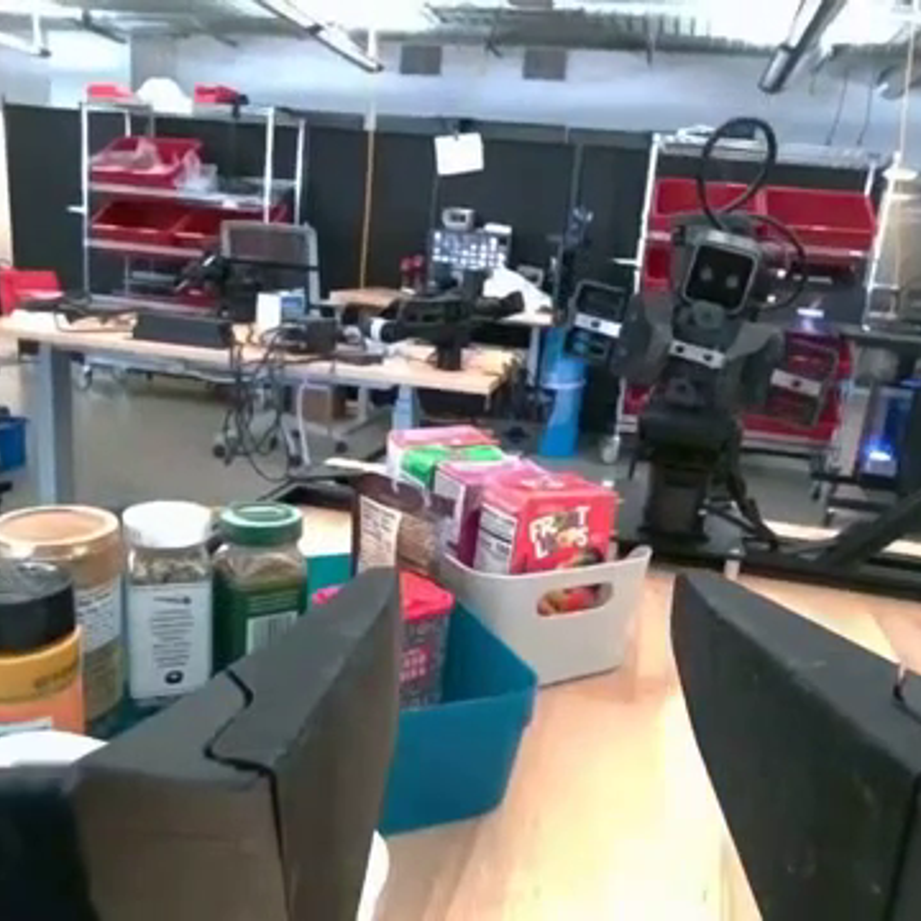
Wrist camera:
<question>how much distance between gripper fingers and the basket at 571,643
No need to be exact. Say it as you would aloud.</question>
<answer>forty-two centimetres</answer>
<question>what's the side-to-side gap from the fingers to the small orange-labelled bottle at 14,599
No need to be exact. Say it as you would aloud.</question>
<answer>nineteen centimetres left</answer>
